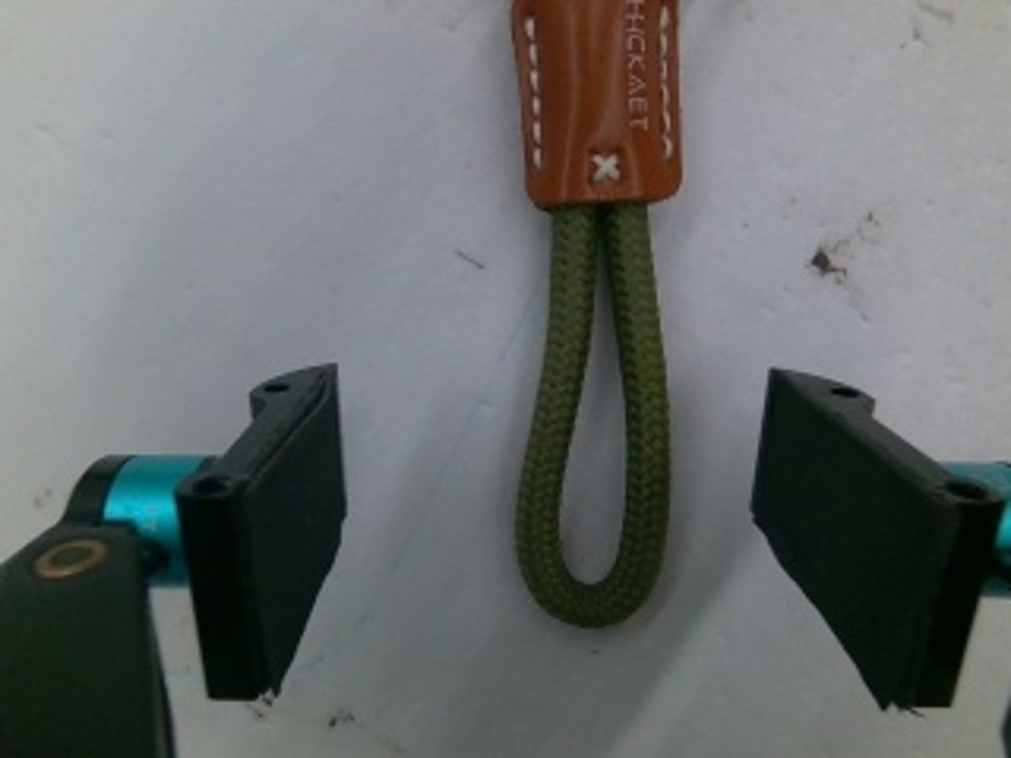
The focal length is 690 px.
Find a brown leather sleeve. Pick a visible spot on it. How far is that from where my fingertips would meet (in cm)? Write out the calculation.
Where the fingertips would meet: at (542, 424), depth ≈ 11.4 cm
Brown leather sleeve: at (598, 45), depth ≈ 9.6 cm
Ahead = object depth − fingertip depth = 9.6 − 11.4 = -1.8 cm
Right of the fingertips ≈ 0.7 cm
Down from the fingertips ≈ -5.4 cm
Distance = √(ahead² + right² + down²) = √((-1.8)² + 0.7² + (-5.4)²) = 5.7 cm
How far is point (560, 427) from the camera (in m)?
0.109
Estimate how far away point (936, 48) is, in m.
0.106
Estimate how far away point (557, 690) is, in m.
0.122
